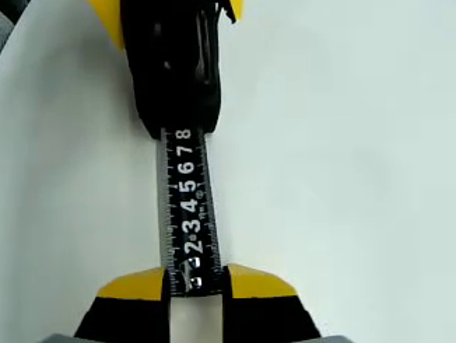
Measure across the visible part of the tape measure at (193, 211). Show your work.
Physical span ≈ 2.3 cm
Endpoints: (162, 216), (212, 209)
Span in pixels = √((212 − 162)² + (216 − 209)²) = 50 px
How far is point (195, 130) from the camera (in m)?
0.157
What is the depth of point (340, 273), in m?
0.124
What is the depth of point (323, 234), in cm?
13.6
